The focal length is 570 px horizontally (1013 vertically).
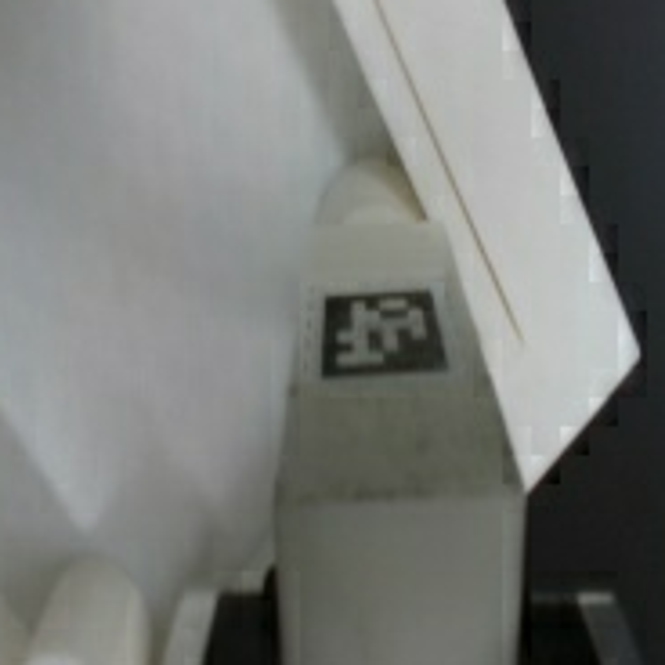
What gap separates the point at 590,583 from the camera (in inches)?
7.23

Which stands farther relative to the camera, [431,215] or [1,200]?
[1,200]

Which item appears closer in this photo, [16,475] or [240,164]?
[240,164]

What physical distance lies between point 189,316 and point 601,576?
138 mm

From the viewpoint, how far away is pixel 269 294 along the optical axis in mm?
165

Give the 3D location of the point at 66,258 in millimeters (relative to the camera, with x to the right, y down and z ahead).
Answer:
(-75, -12, 166)

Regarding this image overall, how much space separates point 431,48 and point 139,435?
110mm

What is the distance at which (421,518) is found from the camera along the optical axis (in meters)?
0.066

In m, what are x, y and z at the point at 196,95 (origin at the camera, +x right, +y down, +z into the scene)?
(-0.036, -0.035, 0.154)

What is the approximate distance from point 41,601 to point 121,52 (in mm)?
107

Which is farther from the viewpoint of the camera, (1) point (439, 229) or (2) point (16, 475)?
(2) point (16, 475)

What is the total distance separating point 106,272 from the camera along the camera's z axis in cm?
16.6

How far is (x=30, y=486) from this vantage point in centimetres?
18.3

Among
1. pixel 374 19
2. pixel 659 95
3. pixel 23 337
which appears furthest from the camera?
pixel 23 337

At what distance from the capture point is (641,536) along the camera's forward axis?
17.8 cm

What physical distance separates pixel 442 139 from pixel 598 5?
0.171 ft

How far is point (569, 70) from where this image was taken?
14.8 centimetres

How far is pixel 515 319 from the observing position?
135mm

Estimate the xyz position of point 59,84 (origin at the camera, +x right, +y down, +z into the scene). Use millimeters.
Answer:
(-72, -37, 155)

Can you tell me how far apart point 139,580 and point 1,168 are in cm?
8.0

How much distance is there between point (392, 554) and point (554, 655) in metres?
0.028

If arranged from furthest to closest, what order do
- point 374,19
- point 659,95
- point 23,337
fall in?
point 23,337, point 659,95, point 374,19

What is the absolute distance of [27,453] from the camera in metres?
0.181
